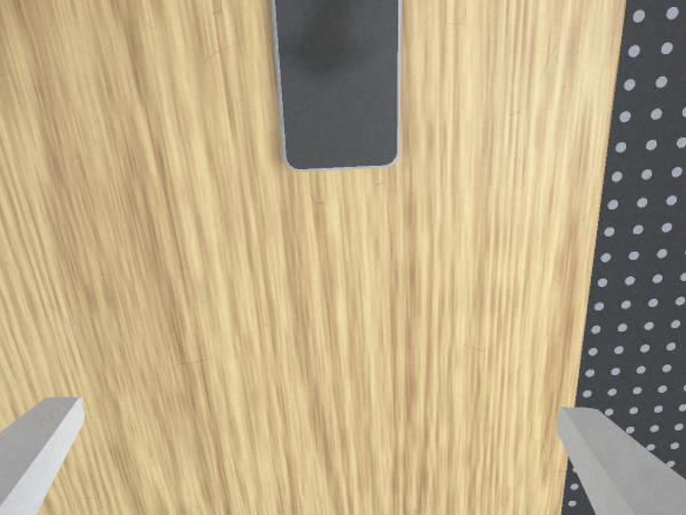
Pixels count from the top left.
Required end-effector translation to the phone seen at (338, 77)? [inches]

0.3 to the right, 1.0 up, 11.4 forward

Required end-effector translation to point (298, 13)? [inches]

0.6 to the left, 2.3 up, 11.4 forward

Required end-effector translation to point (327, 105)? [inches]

0.0 to the right, 0.4 up, 11.4 forward

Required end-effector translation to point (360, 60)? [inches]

0.8 to the right, 1.4 up, 11.4 forward

